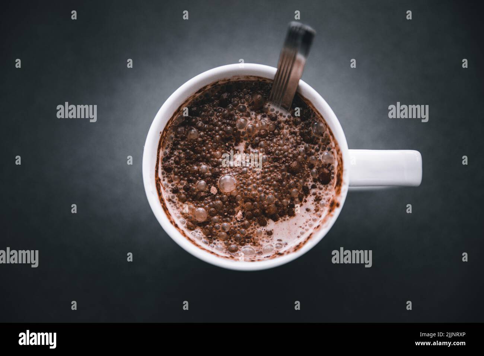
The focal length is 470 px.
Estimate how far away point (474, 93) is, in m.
0.27
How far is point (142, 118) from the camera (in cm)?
26.2
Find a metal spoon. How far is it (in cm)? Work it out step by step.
Pixel: (291, 64)
Edge pixels: (279, 106), (303, 24)
Apparent size = √((303 − 279)² + (106 − 24)²) = 85 px
Actual size ≈ 3.5 cm
Distance from the camera = focal length × actual size ÷ apparent size = 470 × 3.5 ÷ 85 = 19.4 cm
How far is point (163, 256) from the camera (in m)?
0.27
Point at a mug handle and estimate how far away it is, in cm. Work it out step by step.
Pixel: (384, 168)
Edge pixels: (349, 168), (421, 168)
Apparent size = 421 − 349 = 72 px
Actual size ≈ 3.1 cm
Distance from the camera = focal length × actual size ÷ apparent size = 470 × 3.1 ÷ 72 = 20.2 cm
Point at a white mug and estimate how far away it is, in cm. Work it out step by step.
Pixel: (352, 162)
Edge pixels: (143, 156), (421, 172)
Apparent size = √((421 − 143)² + (172 − 156)²) = 278 px
Actual size ≈ 11.8 cm
Distance from the camera = focal length × actual size ÷ apparent size = 470 × 11.8 ÷ 278 = 19.9 cm
